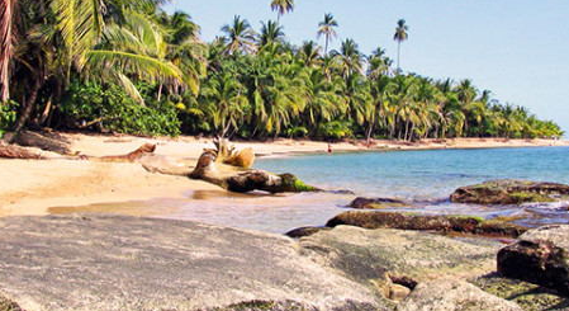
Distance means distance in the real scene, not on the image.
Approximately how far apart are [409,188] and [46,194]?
10.4 m

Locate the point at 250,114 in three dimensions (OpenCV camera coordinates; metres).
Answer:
(-2.69, -3.18, 44.31)

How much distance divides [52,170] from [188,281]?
9997 millimetres

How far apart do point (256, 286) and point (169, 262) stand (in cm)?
60

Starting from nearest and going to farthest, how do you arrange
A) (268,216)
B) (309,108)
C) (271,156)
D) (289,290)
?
(289,290) < (268,216) < (271,156) < (309,108)

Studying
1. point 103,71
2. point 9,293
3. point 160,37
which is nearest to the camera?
point 9,293

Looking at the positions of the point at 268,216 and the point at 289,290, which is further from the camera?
the point at 268,216

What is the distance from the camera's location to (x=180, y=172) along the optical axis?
49.8 feet

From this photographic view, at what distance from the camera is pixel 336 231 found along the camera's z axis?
5.95 meters

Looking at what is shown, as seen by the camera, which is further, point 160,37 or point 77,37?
point 160,37

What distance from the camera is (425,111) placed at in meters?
67.1

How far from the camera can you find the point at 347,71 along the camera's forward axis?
6640cm

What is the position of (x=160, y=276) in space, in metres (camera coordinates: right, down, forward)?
(-0.70, 0.67, 3.22)

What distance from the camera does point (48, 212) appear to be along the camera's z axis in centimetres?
808

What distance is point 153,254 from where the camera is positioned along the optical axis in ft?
12.0

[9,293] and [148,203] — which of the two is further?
[148,203]

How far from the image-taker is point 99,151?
74.0 feet

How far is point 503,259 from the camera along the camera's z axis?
14.8ft

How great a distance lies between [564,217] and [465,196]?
3.21 m

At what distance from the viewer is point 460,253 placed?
5428 millimetres

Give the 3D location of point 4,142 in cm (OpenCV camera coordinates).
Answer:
(-750, -34, 1511)

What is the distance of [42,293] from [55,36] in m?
15.8

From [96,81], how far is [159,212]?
1654 cm
